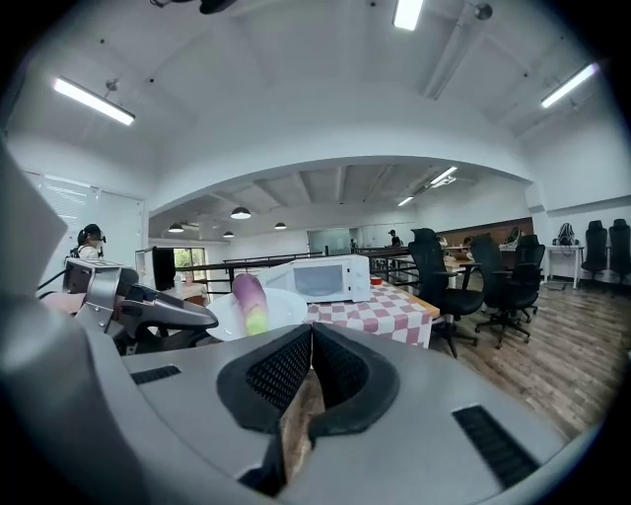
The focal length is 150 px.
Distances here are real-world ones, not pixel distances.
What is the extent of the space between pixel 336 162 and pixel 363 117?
792 millimetres

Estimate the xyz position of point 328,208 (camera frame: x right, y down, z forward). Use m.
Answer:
(0.695, -1.786, 6.436)

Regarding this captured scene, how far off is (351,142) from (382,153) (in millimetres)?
402

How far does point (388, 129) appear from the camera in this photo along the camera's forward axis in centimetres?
154.4

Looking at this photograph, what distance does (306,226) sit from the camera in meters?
6.555

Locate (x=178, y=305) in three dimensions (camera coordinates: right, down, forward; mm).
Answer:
(-149, 63, 127)

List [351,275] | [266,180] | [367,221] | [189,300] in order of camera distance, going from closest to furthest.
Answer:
[351,275] < [189,300] < [266,180] < [367,221]

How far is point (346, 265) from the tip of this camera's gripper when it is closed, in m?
0.729

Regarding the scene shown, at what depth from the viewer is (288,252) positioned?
21.749 feet

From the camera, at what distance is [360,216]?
246.35 inches

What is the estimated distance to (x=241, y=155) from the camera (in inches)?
69.52

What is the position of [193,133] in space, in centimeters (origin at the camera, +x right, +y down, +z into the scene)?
(-212.2, -205.3, 181.6)

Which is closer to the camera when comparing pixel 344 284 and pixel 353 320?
pixel 353 320

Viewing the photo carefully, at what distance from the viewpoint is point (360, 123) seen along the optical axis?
1582mm

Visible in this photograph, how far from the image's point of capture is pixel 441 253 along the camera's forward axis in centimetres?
135.3

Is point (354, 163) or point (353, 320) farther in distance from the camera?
point (354, 163)

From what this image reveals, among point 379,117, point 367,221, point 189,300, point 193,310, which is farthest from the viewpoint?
point 367,221

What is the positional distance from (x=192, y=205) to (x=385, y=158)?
6.371m

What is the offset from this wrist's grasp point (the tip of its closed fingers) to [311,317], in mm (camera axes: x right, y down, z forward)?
(-3, 272, 567)

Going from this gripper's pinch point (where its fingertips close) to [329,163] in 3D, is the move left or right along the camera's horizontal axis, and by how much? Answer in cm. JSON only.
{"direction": "right", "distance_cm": 21.8}

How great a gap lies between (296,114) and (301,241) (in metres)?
5.159

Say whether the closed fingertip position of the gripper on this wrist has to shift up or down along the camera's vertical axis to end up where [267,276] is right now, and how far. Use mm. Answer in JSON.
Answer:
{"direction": "down", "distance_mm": 56}

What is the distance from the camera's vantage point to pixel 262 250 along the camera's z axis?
6703mm

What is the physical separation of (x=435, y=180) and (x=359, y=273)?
4840mm

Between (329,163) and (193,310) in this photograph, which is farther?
(329,163)

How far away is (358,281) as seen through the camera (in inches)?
30.56

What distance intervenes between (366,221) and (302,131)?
518.4 centimetres
